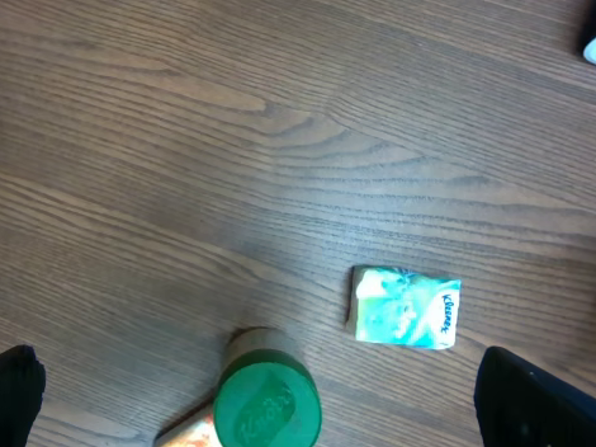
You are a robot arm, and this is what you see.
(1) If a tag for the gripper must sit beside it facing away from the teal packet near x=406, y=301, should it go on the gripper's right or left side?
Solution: left
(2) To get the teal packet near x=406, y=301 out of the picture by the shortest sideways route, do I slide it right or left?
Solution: right
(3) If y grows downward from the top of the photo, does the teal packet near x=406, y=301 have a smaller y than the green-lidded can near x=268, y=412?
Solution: yes
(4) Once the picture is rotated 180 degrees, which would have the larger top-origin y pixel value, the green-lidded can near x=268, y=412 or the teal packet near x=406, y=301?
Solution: the teal packet
